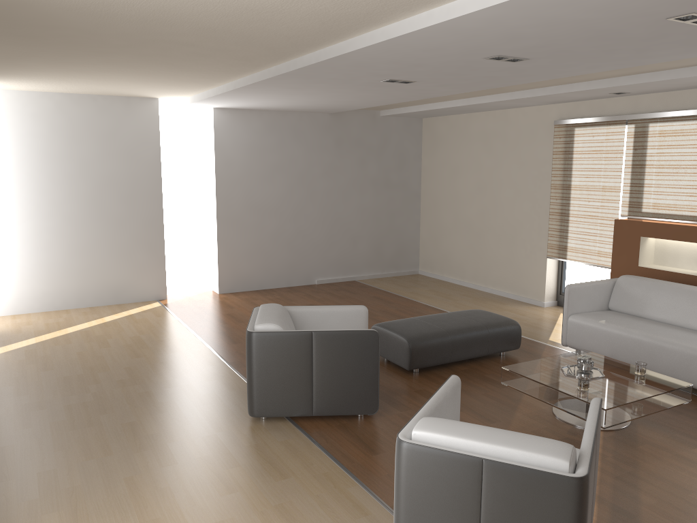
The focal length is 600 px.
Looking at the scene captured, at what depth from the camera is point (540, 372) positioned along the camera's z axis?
4361 mm

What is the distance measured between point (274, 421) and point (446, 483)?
6.73 feet

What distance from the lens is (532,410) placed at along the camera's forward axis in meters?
4.43

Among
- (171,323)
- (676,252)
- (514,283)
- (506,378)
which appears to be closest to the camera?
(506,378)

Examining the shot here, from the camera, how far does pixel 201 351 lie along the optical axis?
5.78 m

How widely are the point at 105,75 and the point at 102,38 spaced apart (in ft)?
5.92

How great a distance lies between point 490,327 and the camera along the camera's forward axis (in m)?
5.50

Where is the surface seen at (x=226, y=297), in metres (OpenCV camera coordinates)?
(-1.64, 0.49, 8.11)

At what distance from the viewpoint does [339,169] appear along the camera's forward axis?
9.00 metres

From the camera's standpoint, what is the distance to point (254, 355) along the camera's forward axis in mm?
4082

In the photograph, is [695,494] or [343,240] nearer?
[695,494]

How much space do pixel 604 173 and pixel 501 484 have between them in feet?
17.4

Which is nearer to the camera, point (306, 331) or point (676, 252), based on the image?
point (306, 331)

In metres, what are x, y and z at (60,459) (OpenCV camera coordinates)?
(-1.75, 1.20, 3.66)

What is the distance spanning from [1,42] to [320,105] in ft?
13.4

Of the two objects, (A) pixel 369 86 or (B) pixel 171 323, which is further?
(B) pixel 171 323

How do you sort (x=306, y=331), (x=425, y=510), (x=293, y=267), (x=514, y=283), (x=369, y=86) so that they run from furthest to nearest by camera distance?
(x=293, y=267) > (x=514, y=283) > (x=369, y=86) > (x=306, y=331) > (x=425, y=510)

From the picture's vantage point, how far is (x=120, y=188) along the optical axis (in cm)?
754

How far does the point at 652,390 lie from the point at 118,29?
4144mm

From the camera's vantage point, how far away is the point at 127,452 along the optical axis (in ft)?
12.3

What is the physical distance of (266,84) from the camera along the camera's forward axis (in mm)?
5611

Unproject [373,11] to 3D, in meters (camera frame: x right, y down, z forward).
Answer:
(0.13, -1.35, 3.28)

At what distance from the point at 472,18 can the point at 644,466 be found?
9.07 feet
